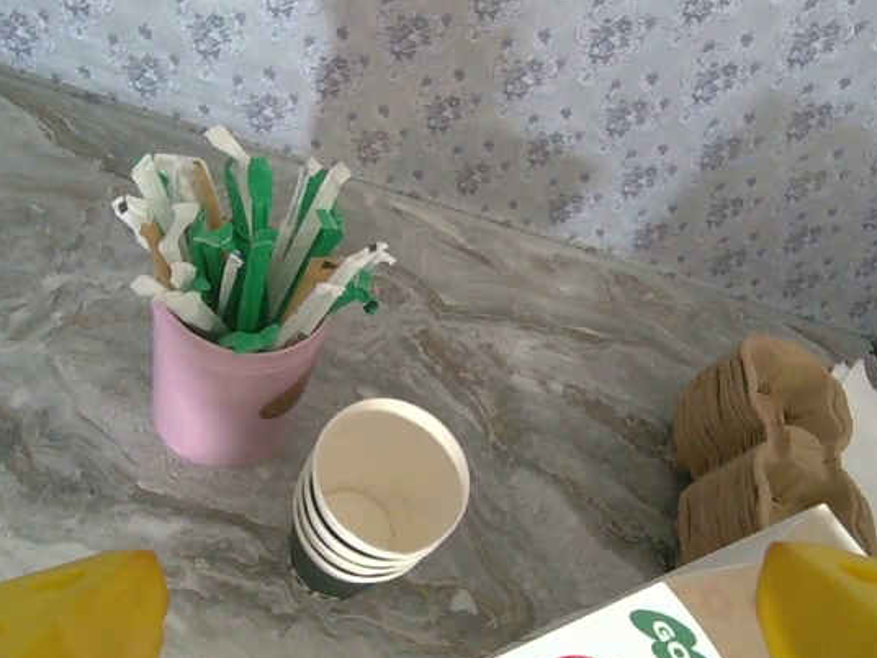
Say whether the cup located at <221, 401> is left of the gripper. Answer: yes
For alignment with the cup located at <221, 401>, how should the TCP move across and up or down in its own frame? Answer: left by 5.8 inches, down by 5.3 inches
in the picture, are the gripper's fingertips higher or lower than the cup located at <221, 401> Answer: lower
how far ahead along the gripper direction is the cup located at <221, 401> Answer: approximately 10.7 inches
